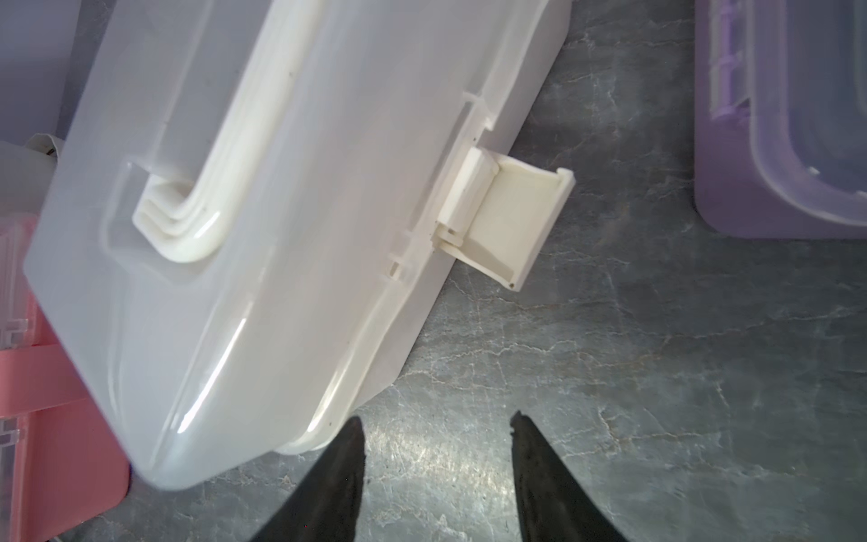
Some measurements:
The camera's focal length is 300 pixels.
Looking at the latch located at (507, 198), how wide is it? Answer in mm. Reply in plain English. The real-world width of the latch located at (507, 198) is close to 41 millimetres.
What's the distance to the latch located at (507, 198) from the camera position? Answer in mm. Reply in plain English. The latch located at (507, 198) has a depth from the camera of 126 millimetres.
